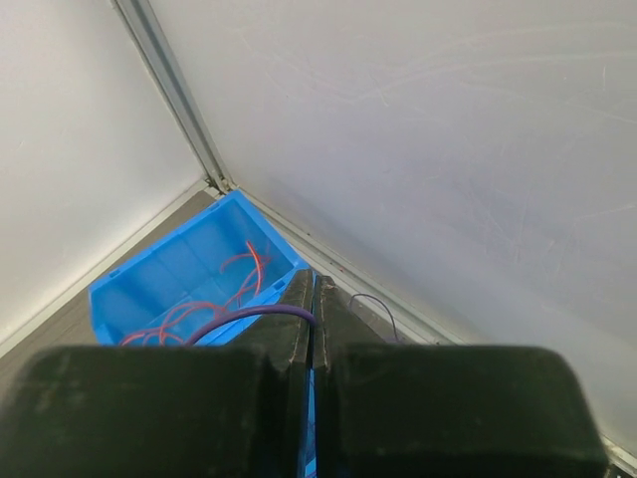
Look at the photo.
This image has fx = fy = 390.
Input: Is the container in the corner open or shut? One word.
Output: Open
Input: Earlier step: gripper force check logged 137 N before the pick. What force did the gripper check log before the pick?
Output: The gripper check logged 137 N.
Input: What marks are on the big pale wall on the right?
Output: Faint scratches and scuffs
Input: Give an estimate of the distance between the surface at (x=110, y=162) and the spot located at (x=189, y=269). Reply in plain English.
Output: approx 19.8 cm
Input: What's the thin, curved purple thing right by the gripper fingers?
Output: It looks like a purple cable or wire.
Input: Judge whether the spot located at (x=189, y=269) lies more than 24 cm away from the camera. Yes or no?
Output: yes
